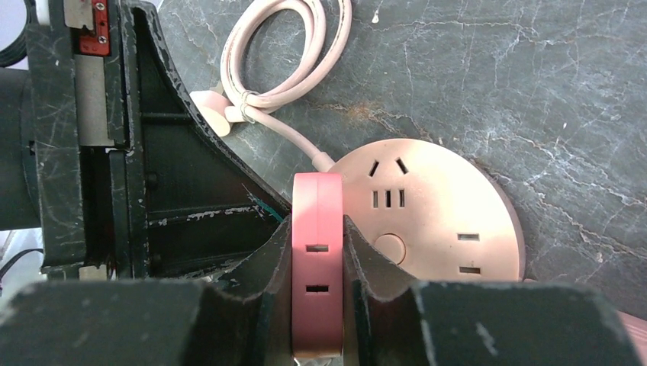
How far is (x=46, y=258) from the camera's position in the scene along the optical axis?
9.5 cm

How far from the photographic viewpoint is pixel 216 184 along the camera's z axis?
13.4 centimetres

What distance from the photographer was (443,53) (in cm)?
16.9

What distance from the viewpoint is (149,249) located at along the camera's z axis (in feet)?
0.393

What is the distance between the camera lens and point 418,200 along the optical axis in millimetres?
140

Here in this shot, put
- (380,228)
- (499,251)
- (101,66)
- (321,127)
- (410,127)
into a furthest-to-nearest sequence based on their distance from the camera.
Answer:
1. (321,127)
2. (410,127)
3. (380,228)
4. (499,251)
5. (101,66)

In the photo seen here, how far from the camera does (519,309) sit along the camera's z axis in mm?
33

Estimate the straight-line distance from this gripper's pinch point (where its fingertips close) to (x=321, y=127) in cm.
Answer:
7.9

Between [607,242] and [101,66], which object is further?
[607,242]

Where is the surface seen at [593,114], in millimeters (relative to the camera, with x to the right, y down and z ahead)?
(110, -28, 132)

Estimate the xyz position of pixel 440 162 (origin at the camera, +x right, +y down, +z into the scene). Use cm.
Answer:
(4.9, -0.9, 13.6)

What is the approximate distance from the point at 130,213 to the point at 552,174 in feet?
0.536

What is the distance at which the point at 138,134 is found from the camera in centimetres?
10.8

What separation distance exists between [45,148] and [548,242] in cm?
18.2

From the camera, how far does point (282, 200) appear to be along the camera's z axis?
155 millimetres

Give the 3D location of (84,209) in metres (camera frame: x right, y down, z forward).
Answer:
(-0.072, 0.008, 0.099)

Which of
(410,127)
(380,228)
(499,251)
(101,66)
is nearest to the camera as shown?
(101,66)

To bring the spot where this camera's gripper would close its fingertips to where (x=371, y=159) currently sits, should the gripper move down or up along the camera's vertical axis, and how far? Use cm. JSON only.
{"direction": "up", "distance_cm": 2.8}

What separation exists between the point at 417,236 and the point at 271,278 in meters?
0.078

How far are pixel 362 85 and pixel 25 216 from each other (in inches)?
6.45

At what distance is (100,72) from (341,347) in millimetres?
115

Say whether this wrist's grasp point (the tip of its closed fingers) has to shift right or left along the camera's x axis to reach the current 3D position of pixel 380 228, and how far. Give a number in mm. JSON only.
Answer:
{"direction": "right", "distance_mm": 28}

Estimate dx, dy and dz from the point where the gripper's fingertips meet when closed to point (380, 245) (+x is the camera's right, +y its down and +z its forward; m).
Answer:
(0.027, 0.010, -0.005)

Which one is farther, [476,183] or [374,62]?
[374,62]

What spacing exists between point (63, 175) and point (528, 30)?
7.44 inches

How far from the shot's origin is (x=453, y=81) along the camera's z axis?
16.4cm

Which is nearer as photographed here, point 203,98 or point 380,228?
point 380,228
